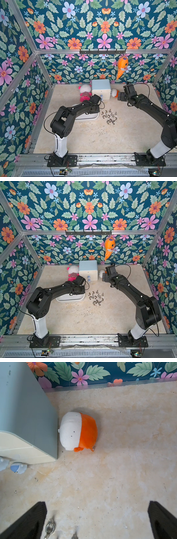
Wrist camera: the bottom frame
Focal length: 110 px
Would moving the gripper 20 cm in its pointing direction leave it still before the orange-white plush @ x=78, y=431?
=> no
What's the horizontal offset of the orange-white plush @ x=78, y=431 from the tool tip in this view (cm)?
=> left: 3.3 cm
